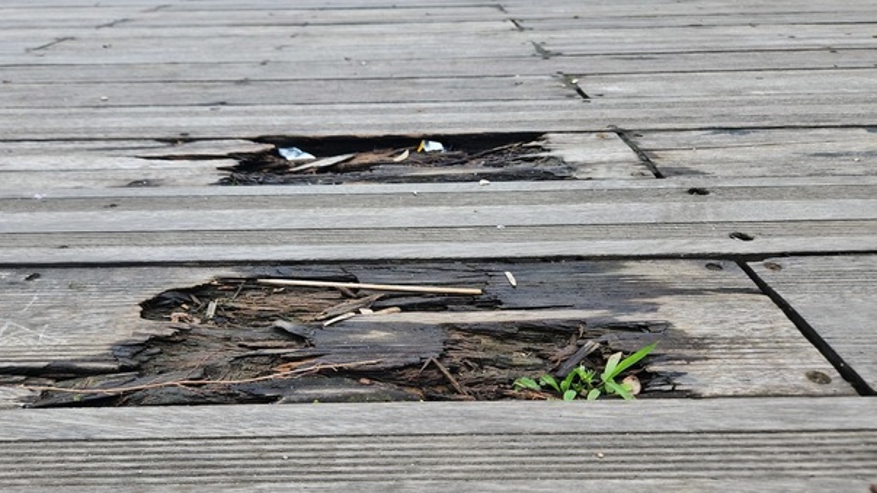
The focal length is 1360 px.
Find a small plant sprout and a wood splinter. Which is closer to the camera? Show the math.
Small plant sprout: at (591, 378), depth ≈ 95.1 cm
Wood splinter: at (370, 285), depth ≈ 109.1 cm
Depths: 95.1 < 109.1
Closer: small plant sprout
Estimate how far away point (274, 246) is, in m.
1.170
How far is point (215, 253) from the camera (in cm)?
115.5
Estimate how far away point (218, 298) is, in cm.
109.0
